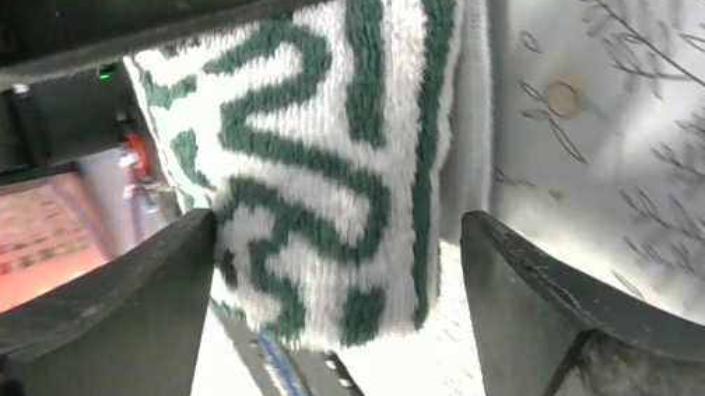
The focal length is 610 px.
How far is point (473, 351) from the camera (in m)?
0.19
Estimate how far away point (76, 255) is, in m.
0.75
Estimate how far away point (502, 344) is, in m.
0.11
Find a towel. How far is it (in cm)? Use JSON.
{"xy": [297, 105], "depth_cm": 13.0}
